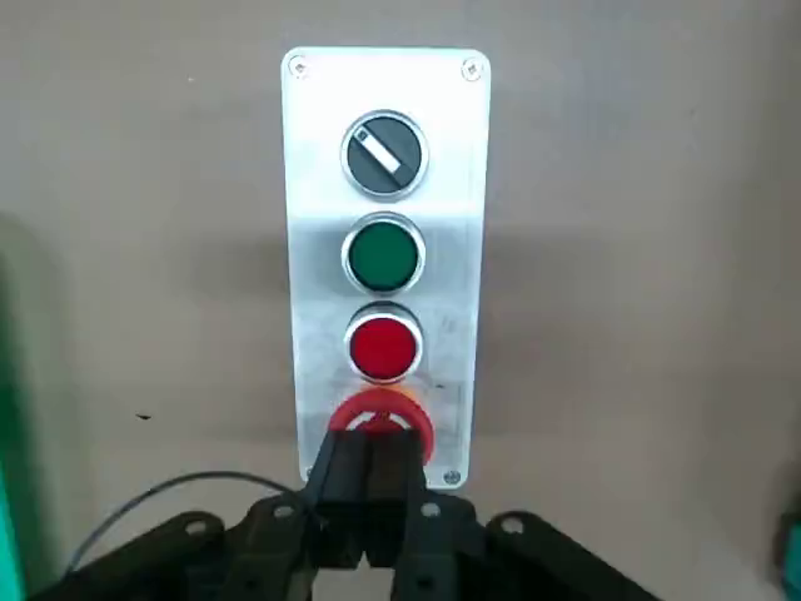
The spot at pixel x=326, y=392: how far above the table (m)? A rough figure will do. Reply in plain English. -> Measured up from the table, the spot at pixel x=326, y=392 is at 0.07 m.
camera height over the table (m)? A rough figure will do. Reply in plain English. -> The camera is 0.24 m above the table.
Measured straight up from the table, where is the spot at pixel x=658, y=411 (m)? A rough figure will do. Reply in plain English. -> Relative to the table, the height of the spot at pixel x=658, y=411 is 0.00 m.
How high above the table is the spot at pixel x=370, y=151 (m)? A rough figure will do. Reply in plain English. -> Measured up from the table, the spot at pixel x=370, y=151 is at 0.08 m.
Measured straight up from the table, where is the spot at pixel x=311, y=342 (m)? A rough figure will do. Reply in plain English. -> Relative to the table, the height of the spot at pixel x=311, y=342 is 0.07 m.
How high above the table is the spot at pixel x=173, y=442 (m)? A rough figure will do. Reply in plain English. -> The spot at pixel x=173, y=442 is 0.00 m above the table.
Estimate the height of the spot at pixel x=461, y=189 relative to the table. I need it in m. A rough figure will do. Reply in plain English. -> Relative to the table, the height of the spot at pixel x=461, y=189 is 0.07 m.
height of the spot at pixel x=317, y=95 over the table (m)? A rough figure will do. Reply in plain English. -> The spot at pixel x=317, y=95 is 0.07 m above the table.
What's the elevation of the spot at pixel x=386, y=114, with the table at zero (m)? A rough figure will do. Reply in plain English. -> Measured up from the table, the spot at pixel x=386, y=114 is at 0.08 m.
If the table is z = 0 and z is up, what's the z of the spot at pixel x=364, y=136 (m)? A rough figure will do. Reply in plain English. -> Measured up from the table, the spot at pixel x=364, y=136 is at 0.08 m.
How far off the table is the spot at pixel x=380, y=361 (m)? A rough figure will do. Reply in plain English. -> Relative to the table, the height of the spot at pixel x=380, y=361 is 0.08 m.
